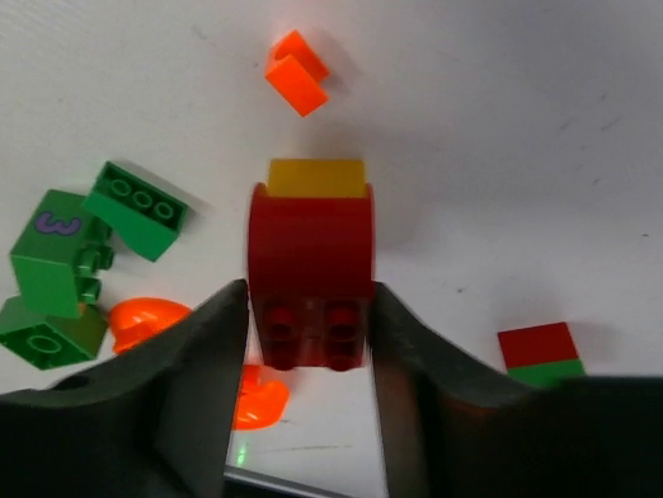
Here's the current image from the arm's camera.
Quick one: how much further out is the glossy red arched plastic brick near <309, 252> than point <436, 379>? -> 1.8 inches
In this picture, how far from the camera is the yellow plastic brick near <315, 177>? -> 6.0 inches
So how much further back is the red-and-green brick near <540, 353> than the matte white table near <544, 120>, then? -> 2.9 inches
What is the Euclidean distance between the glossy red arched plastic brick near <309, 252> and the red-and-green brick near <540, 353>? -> 6.0 inches
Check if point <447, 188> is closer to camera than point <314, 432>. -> Yes
